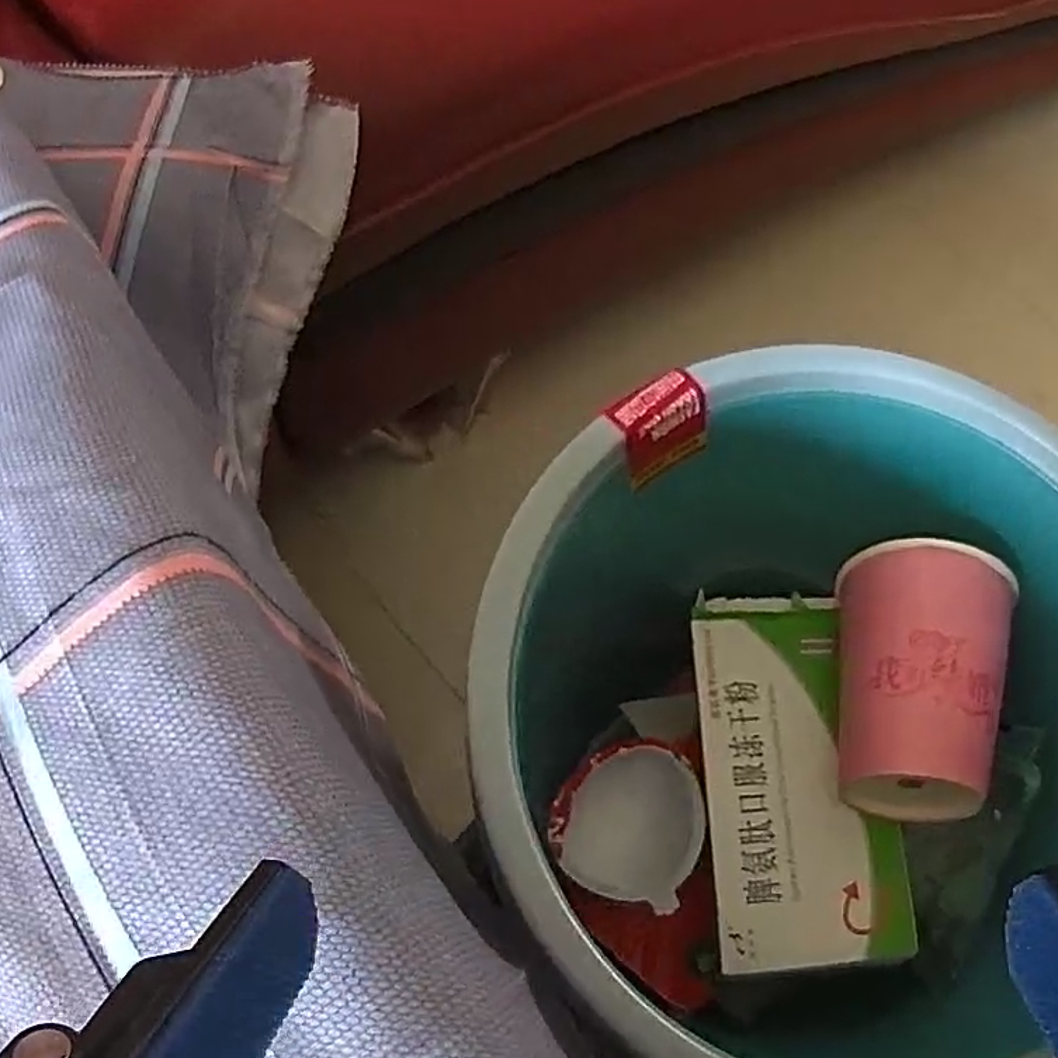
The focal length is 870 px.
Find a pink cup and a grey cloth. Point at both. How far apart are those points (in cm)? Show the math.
Pink cup: at (926, 609), depth ≈ 28.4 cm
Grey cloth: at (20, 684), depth ≈ 14.0 cm
Offset across the image ≈ 22.1 cm
Depth offset = 28.4 − 14.0 = 14.4 cm
Total distance = √(offset across the image² + depth offset²) = √(22.1² + 14.4²) = 26.4 cm
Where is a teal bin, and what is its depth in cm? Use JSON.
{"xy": [832, 450], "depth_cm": 29.2}
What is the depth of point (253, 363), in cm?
36.4
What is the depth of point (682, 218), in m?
0.628
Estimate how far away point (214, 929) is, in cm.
8.8
